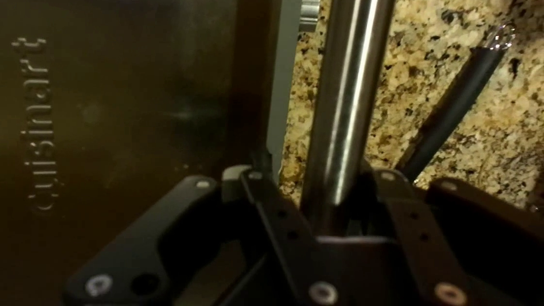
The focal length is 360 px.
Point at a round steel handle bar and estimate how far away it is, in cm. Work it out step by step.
Position in the image: (352, 72)
Opposite edges: (318, 87), (374, 97)
Size in the image = √((374 − 318)² + (97 − 87)²) = 57 px
Physical size ≈ 1.9 cm
Distance from the camera = focal length × physical size / size in the image = 360 × 1.9 / 57 = 12.0 cm
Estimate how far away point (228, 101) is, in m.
0.174
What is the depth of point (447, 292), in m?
0.073
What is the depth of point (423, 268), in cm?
7.9
